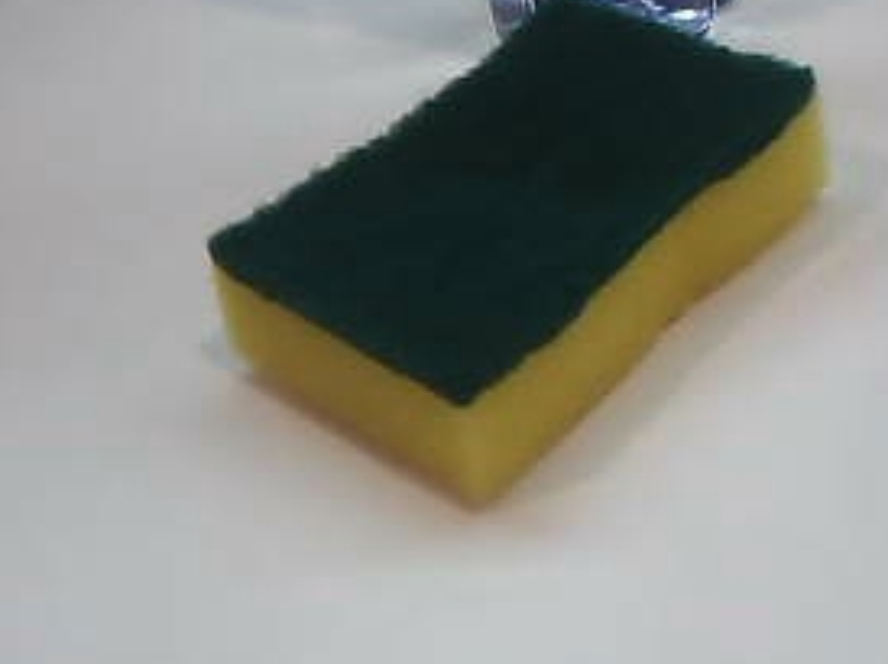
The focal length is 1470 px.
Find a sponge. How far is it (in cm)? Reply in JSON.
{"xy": [452, 289], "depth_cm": 25.8}
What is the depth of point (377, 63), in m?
0.369
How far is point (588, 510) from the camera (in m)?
0.251
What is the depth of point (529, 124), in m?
0.292
